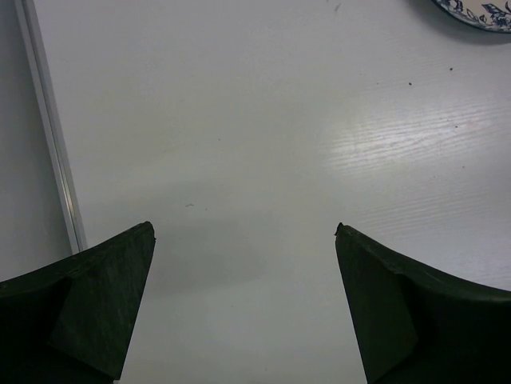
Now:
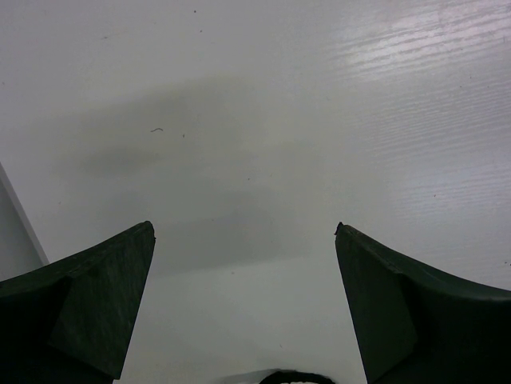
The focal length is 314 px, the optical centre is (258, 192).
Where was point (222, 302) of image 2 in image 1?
[222, 329]
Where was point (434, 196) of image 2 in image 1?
hidden
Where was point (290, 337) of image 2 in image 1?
[272, 360]
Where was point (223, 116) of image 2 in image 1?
[231, 197]
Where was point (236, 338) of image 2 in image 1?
[231, 361]
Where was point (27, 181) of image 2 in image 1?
[97, 234]
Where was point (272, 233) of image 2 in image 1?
[260, 275]
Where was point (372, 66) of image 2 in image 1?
[320, 171]
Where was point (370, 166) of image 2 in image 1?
[323, 230]
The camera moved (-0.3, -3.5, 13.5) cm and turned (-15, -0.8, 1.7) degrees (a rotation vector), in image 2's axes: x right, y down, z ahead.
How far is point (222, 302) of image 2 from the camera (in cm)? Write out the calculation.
In image 1: (222, 329)
Lens distortion: small
Corrected for the turn = (222, 329) rotated by (15, 0.8, -1.7) degrees = (232, 240)
Parallax in y = 240 − 302 = -62 px
Pixels from centre = 240 − 192 = 48 px
Depth = (focal length × move down − pixels from centre × move ahead) / parallax = (314 × (-3.5) − 48 × 13.5) / (-62) = (-1099 − 648) / (-62) = -1747 / (-62) = 28.2 cm
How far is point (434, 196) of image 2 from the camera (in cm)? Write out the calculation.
In image 1: hidden, so can't triangulate
Estimated depth ≈ 23.3 cm
